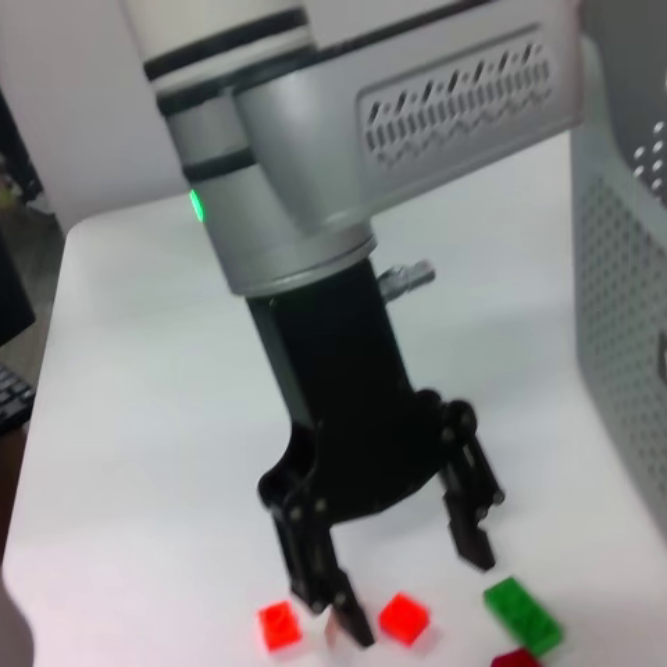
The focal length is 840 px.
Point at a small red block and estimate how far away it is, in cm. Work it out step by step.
Pixel: (405, 619)
Opposite edges: (387, 606), (421, 633)
Apparent size = √((421 - 387)² + (633 - 606)²) = 43 px
Physical size ≈ 1.8 cm
Distance from the camera = focal length · physical size / apparent size = 840 · 1.8 / 43 = 35.2 cm
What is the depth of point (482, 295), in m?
0.528
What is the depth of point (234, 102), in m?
0.250
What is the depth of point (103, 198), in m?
0.752
